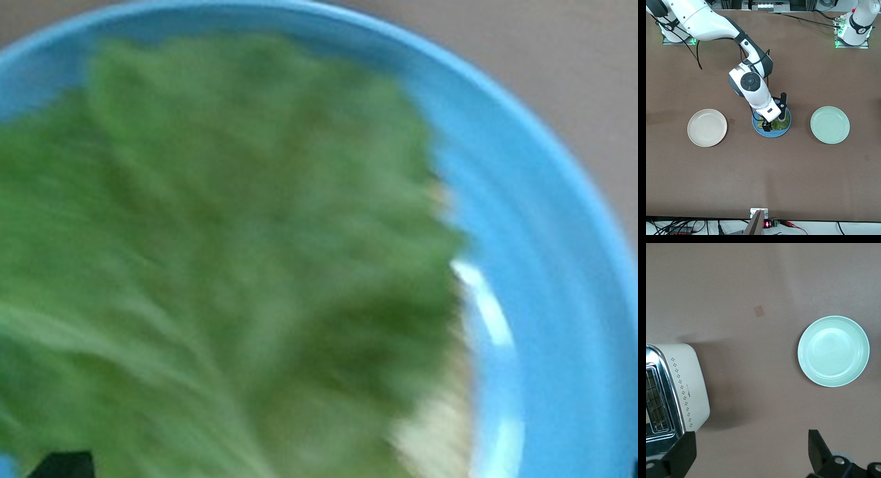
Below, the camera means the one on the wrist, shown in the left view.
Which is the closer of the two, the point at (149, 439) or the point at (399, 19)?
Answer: The point at (149, 439) is closer to the camera.
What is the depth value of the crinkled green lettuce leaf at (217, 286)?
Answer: 0.193 metres from the camera.
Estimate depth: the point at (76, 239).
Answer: Approximately 0.195 metres.
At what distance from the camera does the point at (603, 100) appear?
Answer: About 0.225 metres.
